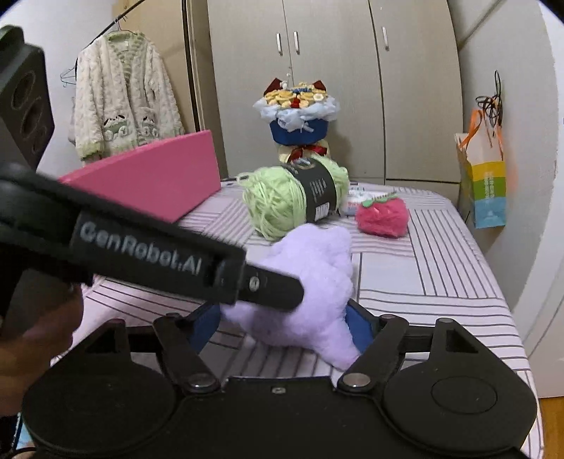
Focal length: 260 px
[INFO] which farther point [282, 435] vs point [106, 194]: Point [106, 194].
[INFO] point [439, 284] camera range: 19.0 cm.
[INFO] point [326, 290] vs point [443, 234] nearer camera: Point [326, 290].
